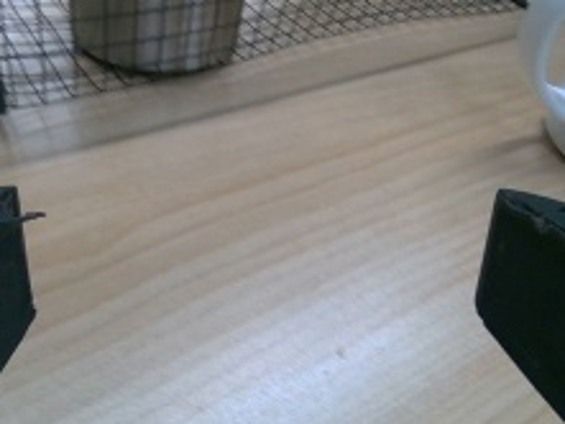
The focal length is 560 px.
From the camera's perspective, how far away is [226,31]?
26.5 cm

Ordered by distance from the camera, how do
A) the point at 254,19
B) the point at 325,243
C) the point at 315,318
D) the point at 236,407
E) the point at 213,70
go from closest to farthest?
the point at 236,407 → the point at 315,318 → the point at 325,243 → the point at 213,70 → the point at 254,19

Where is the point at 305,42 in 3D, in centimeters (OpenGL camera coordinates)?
(1.2, 9.5, -31.5)

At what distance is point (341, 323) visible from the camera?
18.9 centimetres

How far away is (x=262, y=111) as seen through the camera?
0.26 metres

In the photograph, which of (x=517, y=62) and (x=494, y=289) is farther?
(x=517, y=62)

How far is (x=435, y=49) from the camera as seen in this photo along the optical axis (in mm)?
339

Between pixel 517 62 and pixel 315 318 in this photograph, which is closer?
pixel 315 318

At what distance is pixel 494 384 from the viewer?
18.5cm

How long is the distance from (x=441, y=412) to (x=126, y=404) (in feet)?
0.31

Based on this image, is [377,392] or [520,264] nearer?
[520,264]

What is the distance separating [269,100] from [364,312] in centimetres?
12.1

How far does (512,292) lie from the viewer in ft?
0.32

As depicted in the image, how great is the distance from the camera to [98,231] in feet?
0.64

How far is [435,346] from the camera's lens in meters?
0.19

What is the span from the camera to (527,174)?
27.0 centimetres

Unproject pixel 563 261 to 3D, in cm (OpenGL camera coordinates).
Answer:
(4.1, -0.7, -8.6)

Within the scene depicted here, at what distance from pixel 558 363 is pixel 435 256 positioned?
134 mm

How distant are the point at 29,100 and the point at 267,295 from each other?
5.42 inches

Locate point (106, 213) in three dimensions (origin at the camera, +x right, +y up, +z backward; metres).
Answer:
(-0.065, 0.000, -0.200)

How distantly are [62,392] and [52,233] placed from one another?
6.0 cm

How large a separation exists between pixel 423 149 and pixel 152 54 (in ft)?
0.44

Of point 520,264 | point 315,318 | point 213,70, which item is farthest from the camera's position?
point 213,70
